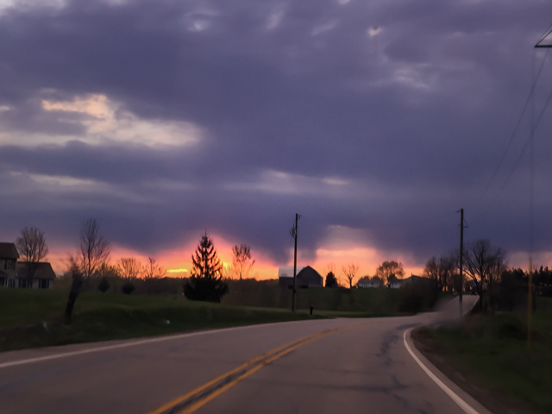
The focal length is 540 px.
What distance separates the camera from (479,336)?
91.0 ft

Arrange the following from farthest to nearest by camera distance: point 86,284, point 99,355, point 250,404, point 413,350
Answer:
point 86,284, point 413,350, point 99,355, point 250,404

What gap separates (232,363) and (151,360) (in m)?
2.00

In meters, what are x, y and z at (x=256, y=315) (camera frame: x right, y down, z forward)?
(-1.36, 7.58, 37.47)

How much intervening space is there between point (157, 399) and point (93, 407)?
1.06m

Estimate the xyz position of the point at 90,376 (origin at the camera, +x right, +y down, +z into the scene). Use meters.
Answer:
(-3.63, 3.31, 10.46)

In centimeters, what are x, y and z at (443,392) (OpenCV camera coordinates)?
(331, 367, 1056)

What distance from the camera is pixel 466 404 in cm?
948

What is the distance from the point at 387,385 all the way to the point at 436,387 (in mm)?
1011

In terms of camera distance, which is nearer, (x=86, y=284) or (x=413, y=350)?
(x=413, y=350)

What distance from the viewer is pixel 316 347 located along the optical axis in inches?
745

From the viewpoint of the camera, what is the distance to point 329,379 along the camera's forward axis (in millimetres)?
11602

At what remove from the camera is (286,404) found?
8.73m

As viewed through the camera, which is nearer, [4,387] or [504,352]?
[4,387]

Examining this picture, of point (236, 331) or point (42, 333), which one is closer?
point (42, 333)

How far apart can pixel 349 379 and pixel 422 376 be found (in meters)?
2.18

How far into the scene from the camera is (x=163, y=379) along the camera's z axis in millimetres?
10555

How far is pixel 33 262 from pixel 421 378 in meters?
61.5

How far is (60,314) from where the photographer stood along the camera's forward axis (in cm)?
2033

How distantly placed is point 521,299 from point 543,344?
1950 inches

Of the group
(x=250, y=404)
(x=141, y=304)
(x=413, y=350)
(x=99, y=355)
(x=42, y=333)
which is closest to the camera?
(x=250, y=404)

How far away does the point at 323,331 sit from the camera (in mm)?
27328

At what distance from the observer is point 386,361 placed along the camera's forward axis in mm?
15648
